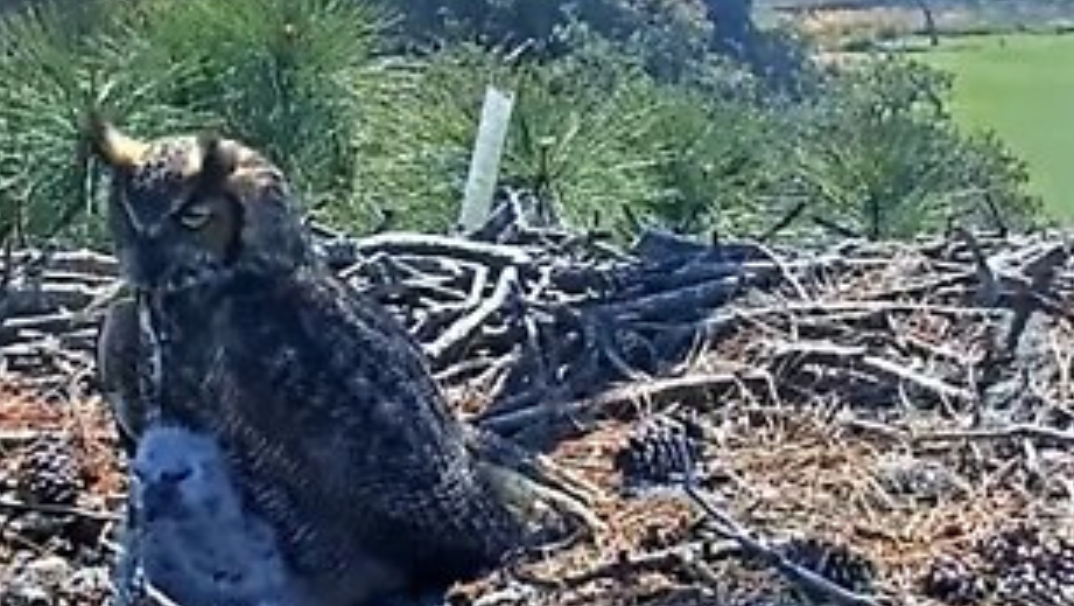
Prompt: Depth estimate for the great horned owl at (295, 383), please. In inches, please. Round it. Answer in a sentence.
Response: The z-distance from the camera to the great horned owl at (295, 383) is 99 inches.

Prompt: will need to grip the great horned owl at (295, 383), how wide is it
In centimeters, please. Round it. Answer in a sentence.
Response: From the image, the width of the great horned owl at (295, 383) is estimated at 23 centimeters.

